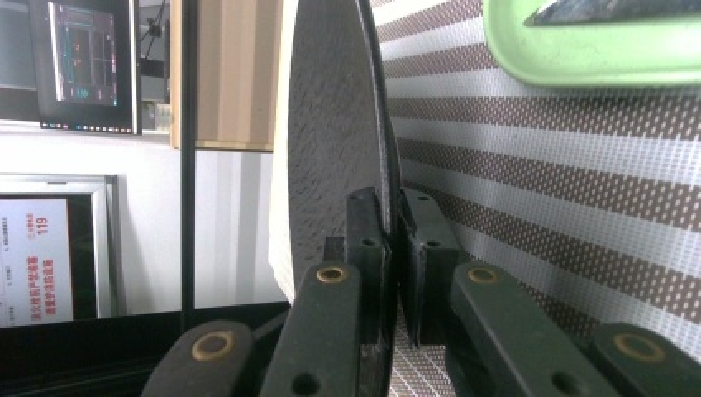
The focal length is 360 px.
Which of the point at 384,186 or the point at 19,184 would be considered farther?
the point at 19,184

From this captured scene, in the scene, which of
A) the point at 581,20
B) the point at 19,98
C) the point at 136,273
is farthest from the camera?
the point at 19,98

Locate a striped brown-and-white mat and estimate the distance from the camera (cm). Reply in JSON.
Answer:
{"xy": [561, 191], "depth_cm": 12.2}

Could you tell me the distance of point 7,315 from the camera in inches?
44.35

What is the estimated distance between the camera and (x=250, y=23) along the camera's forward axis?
1.34 meters

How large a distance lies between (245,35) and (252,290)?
100.5 cm

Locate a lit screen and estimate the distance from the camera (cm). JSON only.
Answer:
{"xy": [78, 63], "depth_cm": 143.3}

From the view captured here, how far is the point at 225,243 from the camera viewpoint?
4.663 feet

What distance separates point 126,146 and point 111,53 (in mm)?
568

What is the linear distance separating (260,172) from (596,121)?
1393 millimetres

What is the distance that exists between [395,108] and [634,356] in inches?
6.97

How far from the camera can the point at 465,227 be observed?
0.16 m

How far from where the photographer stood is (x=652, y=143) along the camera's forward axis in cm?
9.9

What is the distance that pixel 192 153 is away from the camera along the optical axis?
1.07m

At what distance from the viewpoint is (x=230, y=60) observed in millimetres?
1333

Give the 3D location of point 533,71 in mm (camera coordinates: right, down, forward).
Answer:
(61, -43, 120)

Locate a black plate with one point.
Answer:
[331, 141]

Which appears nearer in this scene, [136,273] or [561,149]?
[561,149]

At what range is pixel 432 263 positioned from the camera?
0.08 m

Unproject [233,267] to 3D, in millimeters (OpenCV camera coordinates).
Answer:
(-474, 276, 1450)

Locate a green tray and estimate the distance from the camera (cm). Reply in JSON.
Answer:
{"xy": [579, 50], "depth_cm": 11.3}
